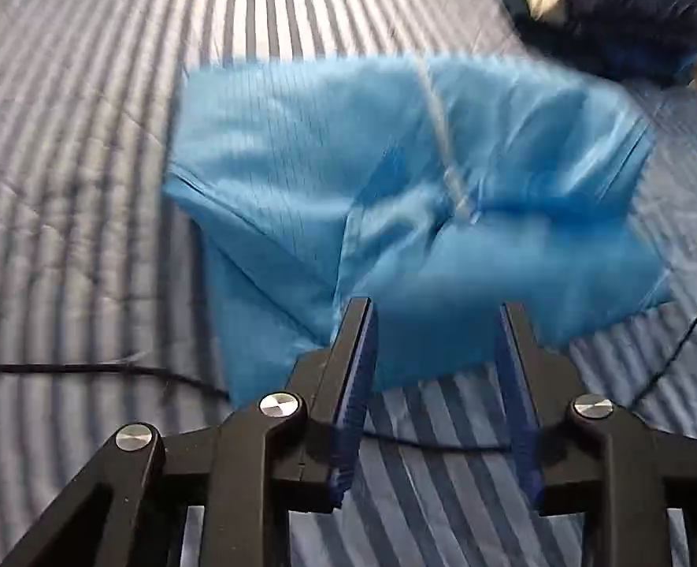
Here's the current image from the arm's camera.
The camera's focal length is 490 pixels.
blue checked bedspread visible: NO
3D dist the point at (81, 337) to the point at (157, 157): 13.8 centimeters
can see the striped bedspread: YES
